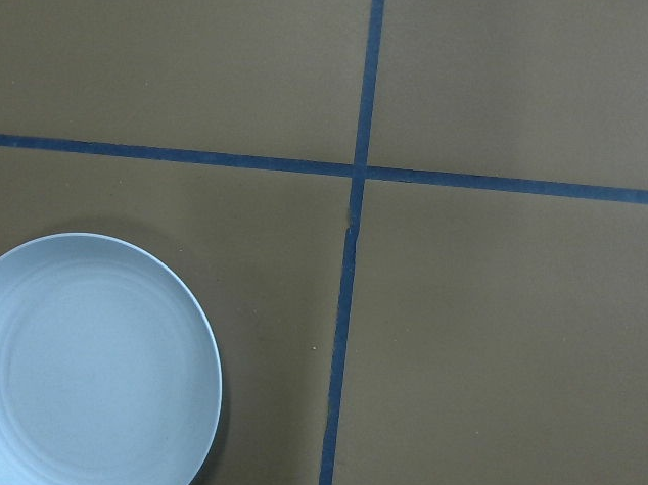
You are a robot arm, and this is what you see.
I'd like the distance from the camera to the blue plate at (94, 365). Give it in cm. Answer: Looks like 38 centimetres.
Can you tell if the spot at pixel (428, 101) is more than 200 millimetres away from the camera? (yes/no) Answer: yes
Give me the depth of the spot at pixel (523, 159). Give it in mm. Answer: Around 364 millimetres.
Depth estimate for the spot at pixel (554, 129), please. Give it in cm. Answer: Roughly 36 centimetres from the viewpoint.
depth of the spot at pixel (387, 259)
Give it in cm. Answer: Roughly 37 centimetres.
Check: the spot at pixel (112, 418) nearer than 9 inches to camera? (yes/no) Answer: no
